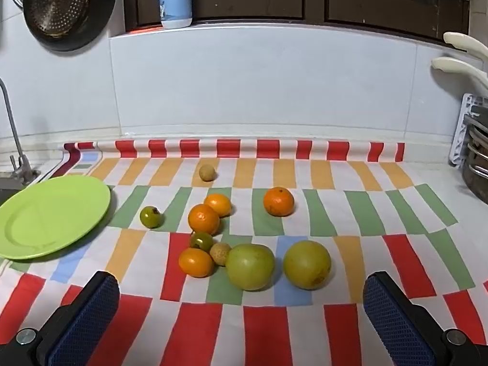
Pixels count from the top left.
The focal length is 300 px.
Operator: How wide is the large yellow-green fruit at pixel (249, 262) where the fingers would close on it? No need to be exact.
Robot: Looks like 47 mm.
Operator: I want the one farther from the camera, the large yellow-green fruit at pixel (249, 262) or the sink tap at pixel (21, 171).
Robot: The sink tap is the more distant one.
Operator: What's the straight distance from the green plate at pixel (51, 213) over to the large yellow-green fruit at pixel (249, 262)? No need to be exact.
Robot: 336 mm or so.
